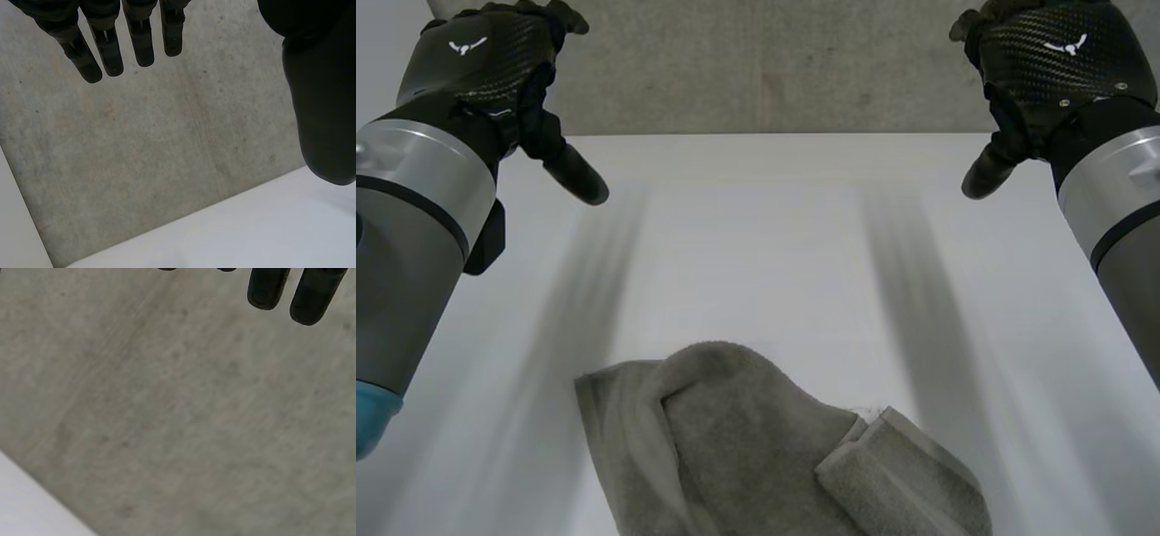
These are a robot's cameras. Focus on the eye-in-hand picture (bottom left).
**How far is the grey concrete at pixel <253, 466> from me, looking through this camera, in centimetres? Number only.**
67.3

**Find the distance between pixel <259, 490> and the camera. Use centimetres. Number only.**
67.2

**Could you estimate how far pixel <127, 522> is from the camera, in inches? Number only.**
27.6

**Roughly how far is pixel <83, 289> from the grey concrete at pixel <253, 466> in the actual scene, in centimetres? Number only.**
44.6

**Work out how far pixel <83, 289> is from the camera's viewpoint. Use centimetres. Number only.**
71.4

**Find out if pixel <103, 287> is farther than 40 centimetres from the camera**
yes

